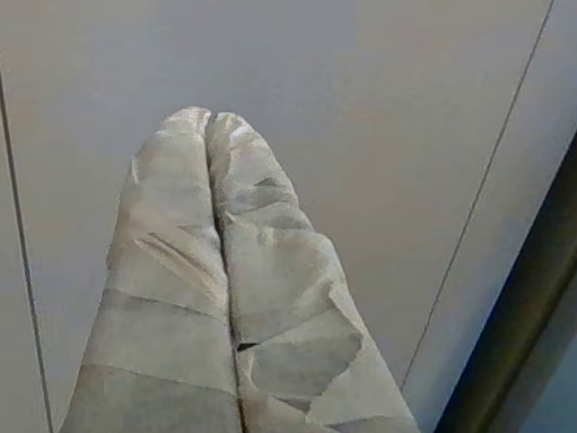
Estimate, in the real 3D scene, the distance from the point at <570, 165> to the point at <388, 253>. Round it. 22 cm
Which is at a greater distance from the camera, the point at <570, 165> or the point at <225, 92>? the point at <570, 165>
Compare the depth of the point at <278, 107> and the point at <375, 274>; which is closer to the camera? the point at <278, 107>
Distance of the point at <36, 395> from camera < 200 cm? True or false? true
